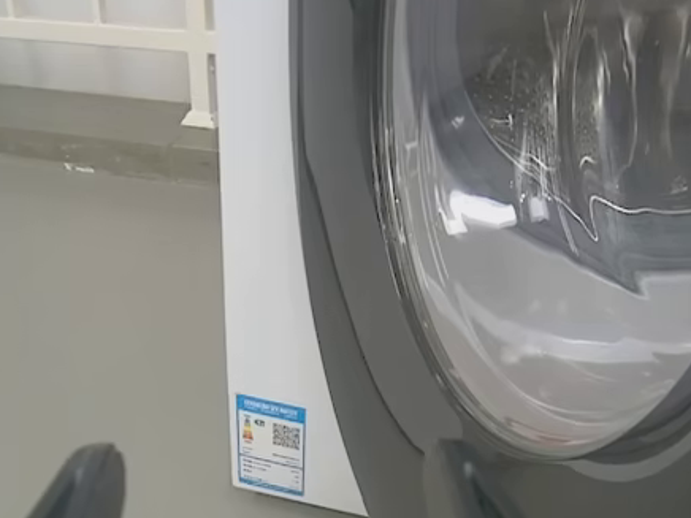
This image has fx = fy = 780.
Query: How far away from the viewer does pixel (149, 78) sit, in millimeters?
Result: 1422 mm
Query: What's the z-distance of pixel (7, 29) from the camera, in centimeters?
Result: 136.1 cm
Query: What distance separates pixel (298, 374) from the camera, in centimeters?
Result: 63.1 cm
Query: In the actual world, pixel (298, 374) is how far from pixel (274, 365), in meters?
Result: 0.021 m
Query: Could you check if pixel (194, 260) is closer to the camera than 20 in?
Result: no
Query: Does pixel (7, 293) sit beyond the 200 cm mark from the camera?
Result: no
